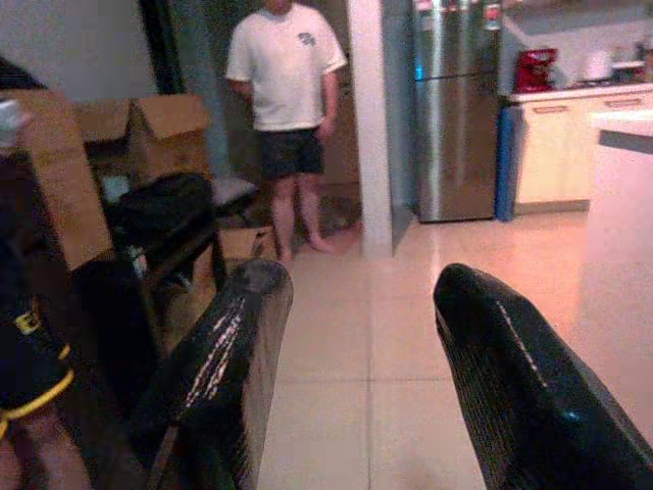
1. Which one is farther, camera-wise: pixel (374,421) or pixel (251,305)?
Pixel (374,421) is further.
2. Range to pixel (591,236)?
Approximately 111.4 centimeters.
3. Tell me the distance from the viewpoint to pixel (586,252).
Estimated at 114.0 centimeters.
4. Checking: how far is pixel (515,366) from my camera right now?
The depth is 6.5 centimeters.
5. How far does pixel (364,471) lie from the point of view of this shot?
Close to 96.2 centimeters.
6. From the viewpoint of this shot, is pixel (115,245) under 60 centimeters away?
No.
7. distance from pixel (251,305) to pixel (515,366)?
Just about 4.5 centimeters.
